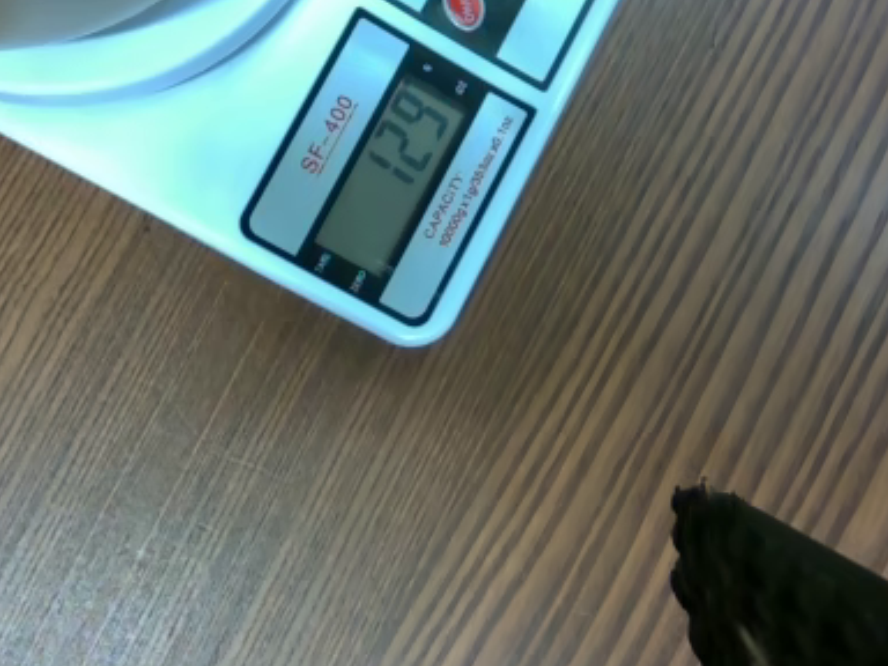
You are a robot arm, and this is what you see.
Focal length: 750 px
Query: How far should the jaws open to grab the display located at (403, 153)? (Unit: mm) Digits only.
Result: 20
